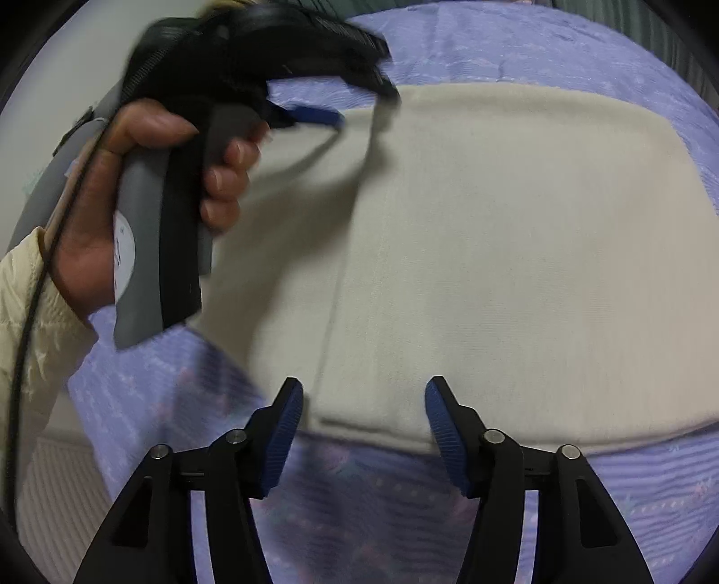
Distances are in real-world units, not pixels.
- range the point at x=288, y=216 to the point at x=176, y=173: 4.7 inches.
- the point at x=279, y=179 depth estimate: 8.6 inches.
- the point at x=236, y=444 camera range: 2.8 inches.
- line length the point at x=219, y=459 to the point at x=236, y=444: 0.3 inches.
